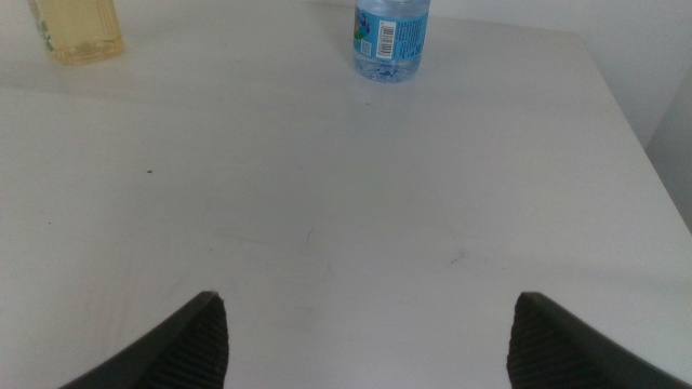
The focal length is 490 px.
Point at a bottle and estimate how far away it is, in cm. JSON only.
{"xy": [390, 23], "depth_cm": 43.4}
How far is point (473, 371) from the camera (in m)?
0.25
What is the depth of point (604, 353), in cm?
8.6
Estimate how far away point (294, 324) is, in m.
0.26
